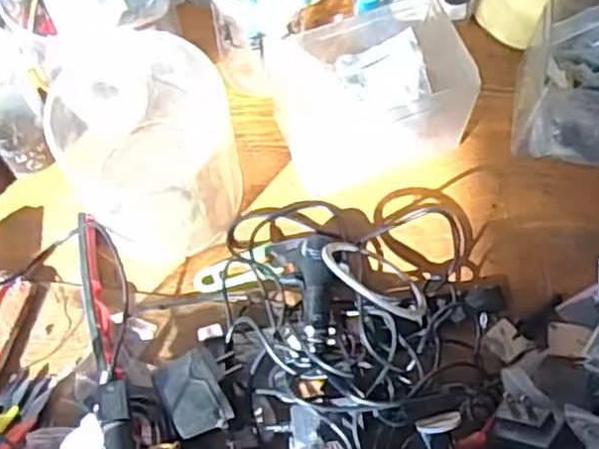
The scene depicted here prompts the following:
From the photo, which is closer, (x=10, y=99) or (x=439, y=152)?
(x=10, y=99)

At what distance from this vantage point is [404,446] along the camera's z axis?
48.0 centimetres

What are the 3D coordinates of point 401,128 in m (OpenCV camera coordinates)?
(0.082, -0.076, 0.593)

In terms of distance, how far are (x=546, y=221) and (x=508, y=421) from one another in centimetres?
18.9

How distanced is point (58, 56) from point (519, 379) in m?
0.412

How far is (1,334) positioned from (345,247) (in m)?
0.267

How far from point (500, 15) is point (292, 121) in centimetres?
20.5

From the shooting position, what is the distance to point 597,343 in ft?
1.749

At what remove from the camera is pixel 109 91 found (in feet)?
1.952

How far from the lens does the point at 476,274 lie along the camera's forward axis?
1.880 feet

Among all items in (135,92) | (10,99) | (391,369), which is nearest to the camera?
(391,369)

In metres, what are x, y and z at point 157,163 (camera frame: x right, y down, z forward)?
(-0.120, -0.050, 0.619)

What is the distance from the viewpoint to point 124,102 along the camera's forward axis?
60.7 cm

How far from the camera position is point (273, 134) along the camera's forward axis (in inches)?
24.64

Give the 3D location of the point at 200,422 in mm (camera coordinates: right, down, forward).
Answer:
(-66, 134, 479)

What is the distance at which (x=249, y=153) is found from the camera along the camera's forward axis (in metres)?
0.619

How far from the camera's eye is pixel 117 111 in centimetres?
60.7

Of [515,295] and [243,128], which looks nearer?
[515,295]

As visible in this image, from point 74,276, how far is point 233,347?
0.483 feet

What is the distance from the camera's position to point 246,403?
0.508 meters

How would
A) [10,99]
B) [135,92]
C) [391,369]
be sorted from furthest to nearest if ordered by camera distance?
[135,92] > [10,99] > [391,369]

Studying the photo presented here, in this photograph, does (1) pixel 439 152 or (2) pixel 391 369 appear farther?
(1) pixel 439 152

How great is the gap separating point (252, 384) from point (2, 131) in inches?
11.67
